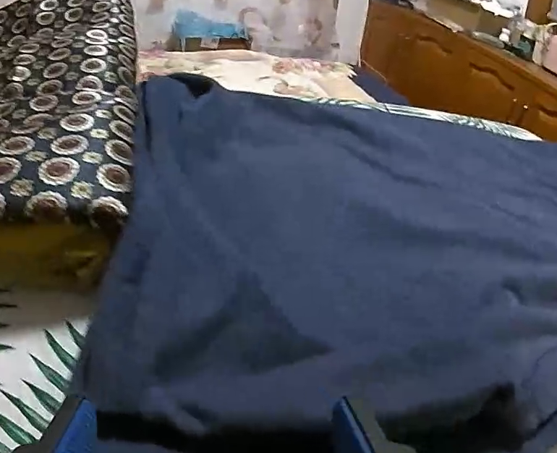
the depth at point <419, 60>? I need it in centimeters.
around 194.0 centimeters
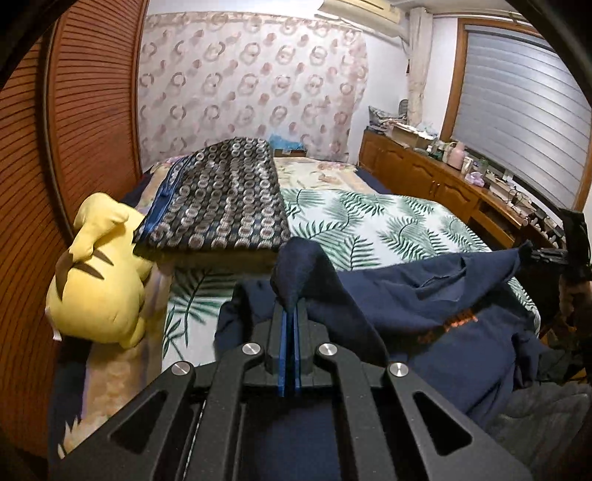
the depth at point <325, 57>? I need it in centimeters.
around 157.6 centimeters
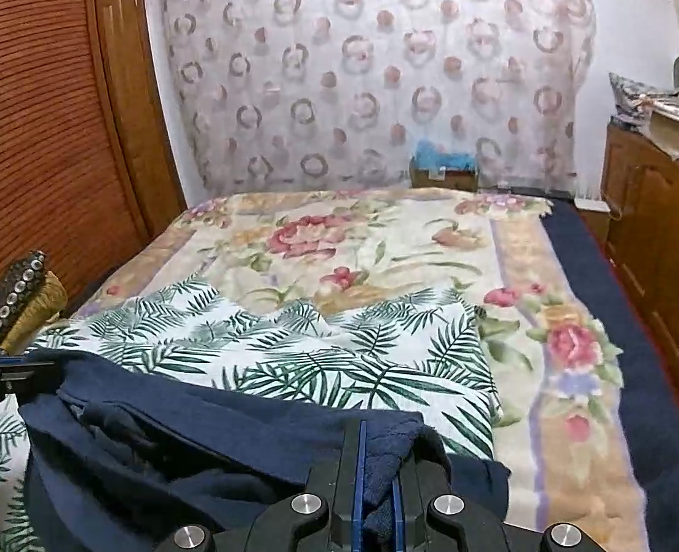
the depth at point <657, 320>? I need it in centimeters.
around 112.4 centimeters
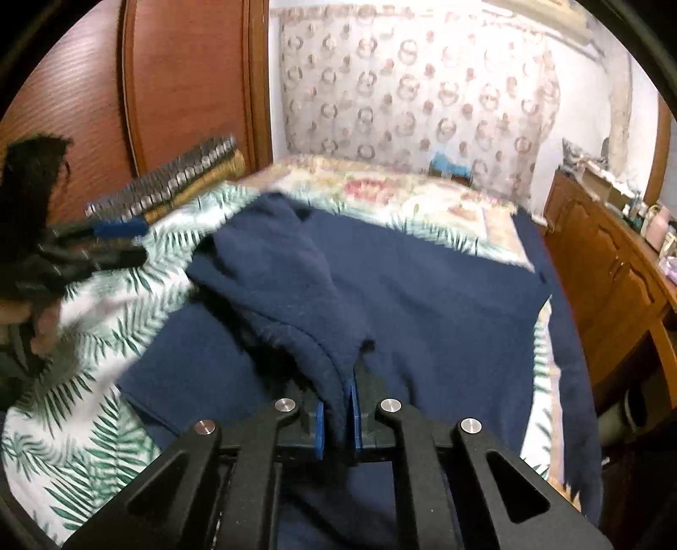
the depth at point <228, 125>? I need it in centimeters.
around 95.4 centimeters
